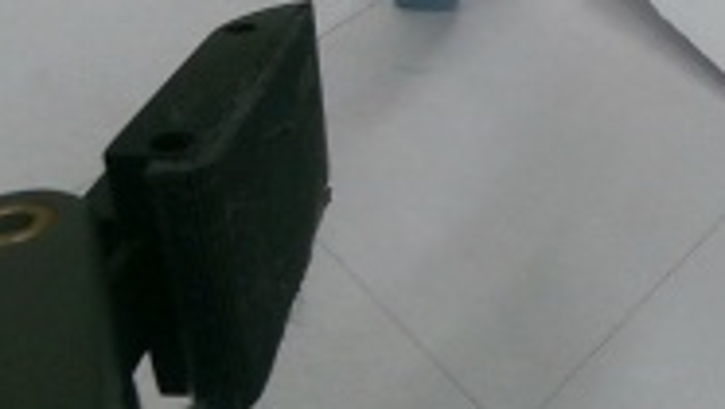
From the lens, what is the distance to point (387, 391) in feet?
0.506

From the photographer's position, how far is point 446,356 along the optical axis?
0.157m

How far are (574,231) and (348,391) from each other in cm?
5.4

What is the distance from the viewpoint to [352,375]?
15.6 cm

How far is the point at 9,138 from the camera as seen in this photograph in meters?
0.182

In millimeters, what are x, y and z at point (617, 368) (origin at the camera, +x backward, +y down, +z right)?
(-154, 31, 47)

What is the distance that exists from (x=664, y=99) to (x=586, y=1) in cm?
3.2

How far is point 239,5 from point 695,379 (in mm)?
127

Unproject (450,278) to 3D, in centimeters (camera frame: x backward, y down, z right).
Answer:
(-16.4, 1.4, 1.7)

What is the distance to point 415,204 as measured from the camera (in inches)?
6.77

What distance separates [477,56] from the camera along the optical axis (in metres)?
0.189

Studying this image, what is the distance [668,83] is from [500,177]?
4.7cm

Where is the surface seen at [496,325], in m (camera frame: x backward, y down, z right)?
(-0.159, 0.023, 0.026)

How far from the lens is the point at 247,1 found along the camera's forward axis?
198 millimetres

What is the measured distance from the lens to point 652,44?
19.0 centimetres

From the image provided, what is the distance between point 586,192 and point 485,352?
41 millimetres

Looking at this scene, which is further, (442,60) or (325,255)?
(442,60)

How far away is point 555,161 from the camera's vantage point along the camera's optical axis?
0.576 ft
